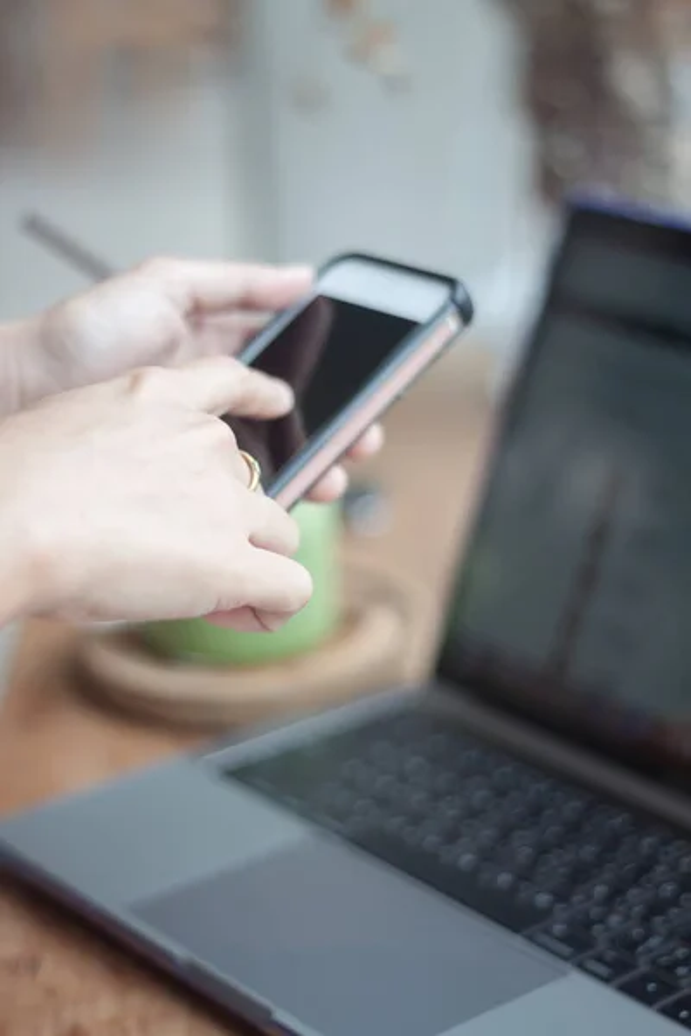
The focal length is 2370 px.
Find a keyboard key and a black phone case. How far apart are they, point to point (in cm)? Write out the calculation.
Keyboard key: at (562, 940), depth ~ 81.7 cm
Black phone case: at (380, 375), depth ~ 85.9 cm
Offset across the image ~ 20.7 cm
Depth offset = 85.9 - 81.7 = 4.2 cm
Distance = sqrt(offset across the image**2 + depth offset**2) = sqrt(20.7**2 + 4.2**2) = 21.1 cm
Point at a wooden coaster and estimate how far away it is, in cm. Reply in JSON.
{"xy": [280, 682], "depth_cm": 101.1}
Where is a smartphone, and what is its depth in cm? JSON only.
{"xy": [346, 363], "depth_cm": 87.7}
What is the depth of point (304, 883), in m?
0.861
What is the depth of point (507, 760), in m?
0.932
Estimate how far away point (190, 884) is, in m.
0.864
